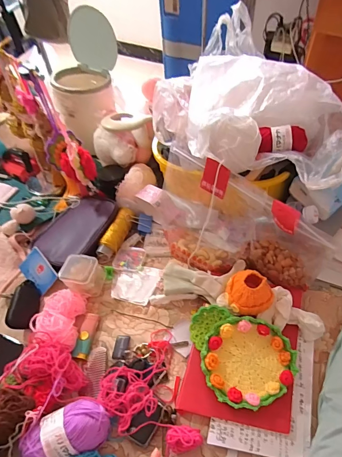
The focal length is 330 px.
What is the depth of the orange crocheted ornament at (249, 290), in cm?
54.9
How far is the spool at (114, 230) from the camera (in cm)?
64.6
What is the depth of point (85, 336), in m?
0.547
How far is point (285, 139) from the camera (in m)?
0.529
